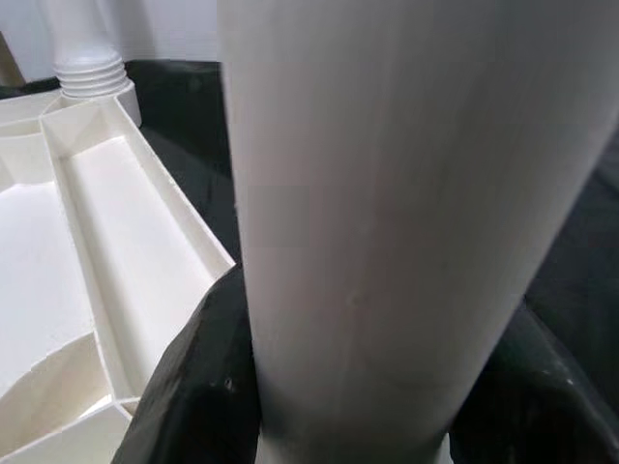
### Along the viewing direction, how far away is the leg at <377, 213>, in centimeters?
4.6 cm

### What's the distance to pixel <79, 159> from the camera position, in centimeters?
34.5 cm

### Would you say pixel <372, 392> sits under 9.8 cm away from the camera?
Yes

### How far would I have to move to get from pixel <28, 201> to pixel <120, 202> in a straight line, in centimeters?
8.9 cm

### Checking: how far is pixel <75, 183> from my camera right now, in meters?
0.314 m

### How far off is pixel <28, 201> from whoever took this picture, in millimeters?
313 mm

